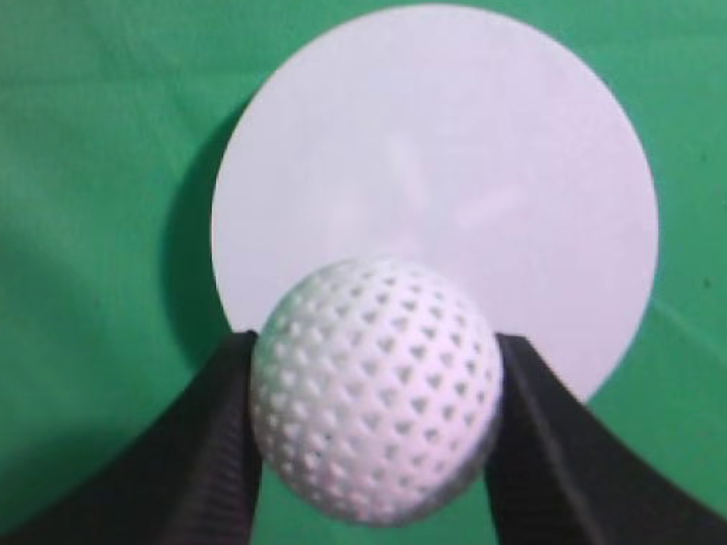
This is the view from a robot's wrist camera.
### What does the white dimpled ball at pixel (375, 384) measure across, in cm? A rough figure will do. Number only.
4

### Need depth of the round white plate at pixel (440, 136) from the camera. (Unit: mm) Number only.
195

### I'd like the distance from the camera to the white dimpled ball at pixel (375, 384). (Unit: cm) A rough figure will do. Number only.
9

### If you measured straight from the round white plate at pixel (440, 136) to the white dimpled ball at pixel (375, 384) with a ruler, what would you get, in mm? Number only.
111

